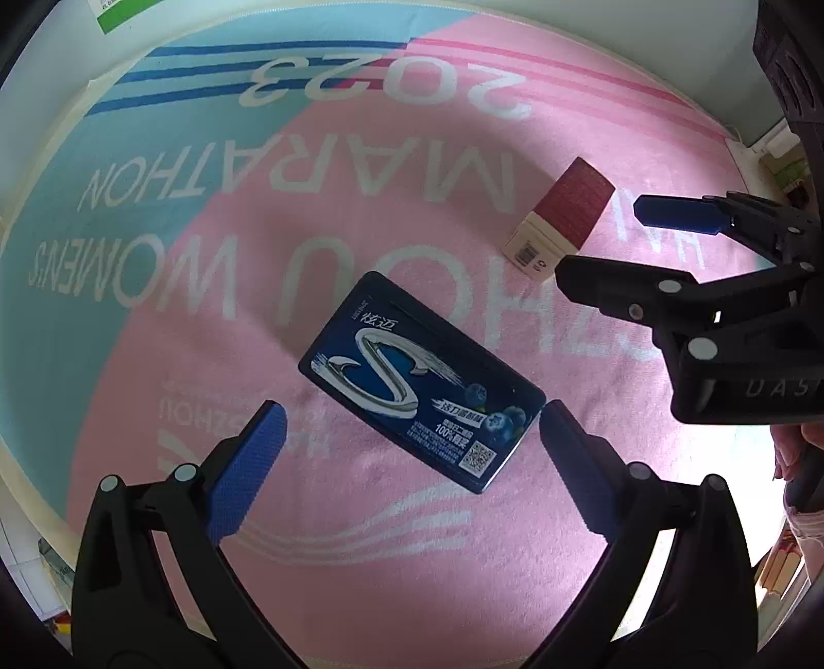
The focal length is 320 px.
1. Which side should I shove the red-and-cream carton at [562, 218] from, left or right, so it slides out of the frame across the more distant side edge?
right
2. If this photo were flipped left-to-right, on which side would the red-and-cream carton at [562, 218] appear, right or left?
left
